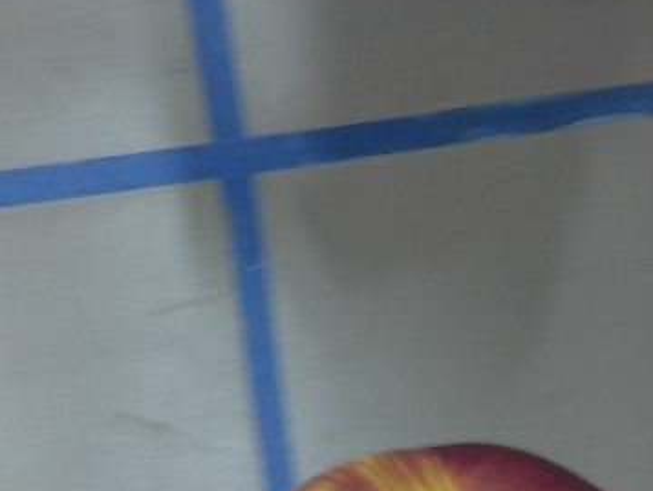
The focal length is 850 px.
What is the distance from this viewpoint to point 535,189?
0.244 metres

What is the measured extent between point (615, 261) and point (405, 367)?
72 millimetres

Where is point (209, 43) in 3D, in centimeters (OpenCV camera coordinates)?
(-3.0, -5.3, 22.7)

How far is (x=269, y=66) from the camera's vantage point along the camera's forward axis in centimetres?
22.9

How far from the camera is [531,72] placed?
0.234m

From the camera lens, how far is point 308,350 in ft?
0.836

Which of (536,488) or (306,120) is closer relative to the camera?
(536,488)

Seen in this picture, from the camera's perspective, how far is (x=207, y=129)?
0.233 m

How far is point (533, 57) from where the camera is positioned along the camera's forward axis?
0.762 feet

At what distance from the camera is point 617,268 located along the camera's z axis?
25.3 cm

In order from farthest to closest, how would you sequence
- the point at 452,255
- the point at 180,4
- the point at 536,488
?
the point at 452,255 > the point at 180,4 > the point at 536,488

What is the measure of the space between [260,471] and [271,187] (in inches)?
3.59

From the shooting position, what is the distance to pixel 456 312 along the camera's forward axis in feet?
0.833

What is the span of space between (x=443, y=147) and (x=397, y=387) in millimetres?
75

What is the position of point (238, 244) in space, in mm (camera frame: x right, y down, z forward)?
(-25, 0, 243)

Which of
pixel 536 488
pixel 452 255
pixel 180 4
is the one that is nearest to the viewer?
pixel 536 488

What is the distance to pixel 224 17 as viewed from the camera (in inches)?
8.85

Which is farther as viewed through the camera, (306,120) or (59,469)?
(59,469)

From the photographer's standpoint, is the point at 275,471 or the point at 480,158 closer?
the point at 480,158

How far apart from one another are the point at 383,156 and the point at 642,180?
0.078m

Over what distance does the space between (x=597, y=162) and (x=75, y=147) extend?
14.5 centimetres

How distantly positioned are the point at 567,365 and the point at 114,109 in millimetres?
154

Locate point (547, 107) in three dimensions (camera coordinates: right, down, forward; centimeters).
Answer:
(6.2, -3.9, 23.7)
